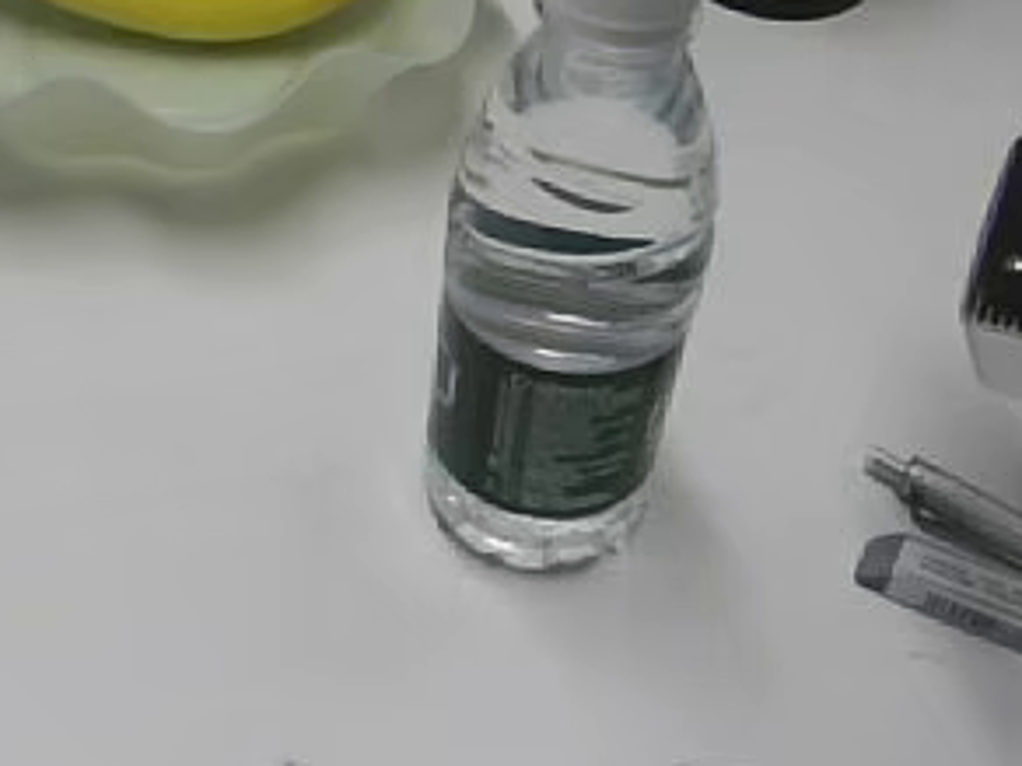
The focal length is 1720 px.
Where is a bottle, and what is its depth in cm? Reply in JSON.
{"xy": [582, 176], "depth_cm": 34.3}
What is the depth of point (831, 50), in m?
0.585
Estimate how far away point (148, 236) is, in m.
0.503
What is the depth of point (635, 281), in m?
0.357
